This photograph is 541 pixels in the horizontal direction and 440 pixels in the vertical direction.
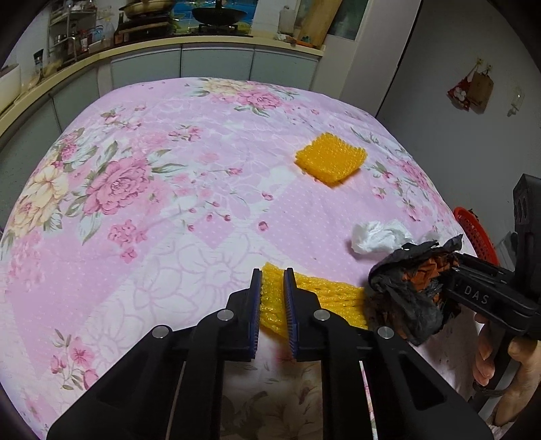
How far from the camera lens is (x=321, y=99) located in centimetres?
39.0

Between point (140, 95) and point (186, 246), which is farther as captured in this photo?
point (140, 95)

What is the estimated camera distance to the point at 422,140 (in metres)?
1.611

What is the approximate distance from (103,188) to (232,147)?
14.6 cm

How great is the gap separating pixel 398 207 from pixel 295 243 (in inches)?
6.11

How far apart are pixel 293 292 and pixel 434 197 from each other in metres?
0.307

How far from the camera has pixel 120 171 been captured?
0.167 m

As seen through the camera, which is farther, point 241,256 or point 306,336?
point 241,256

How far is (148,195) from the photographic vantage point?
159 mm

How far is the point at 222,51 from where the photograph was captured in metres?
0.734

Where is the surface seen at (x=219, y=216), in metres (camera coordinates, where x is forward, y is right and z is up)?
(0.161, -0.040, 0.006)

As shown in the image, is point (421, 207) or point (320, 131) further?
point (320, 131)

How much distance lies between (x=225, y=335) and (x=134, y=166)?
19.1cm

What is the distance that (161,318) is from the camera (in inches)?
4.18

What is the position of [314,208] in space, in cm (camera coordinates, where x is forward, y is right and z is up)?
(18.8, 4.1, 1.5)

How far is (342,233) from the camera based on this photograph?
0.583 ft

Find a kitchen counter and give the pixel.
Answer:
[169, 41]

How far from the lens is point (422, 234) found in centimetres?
20.2
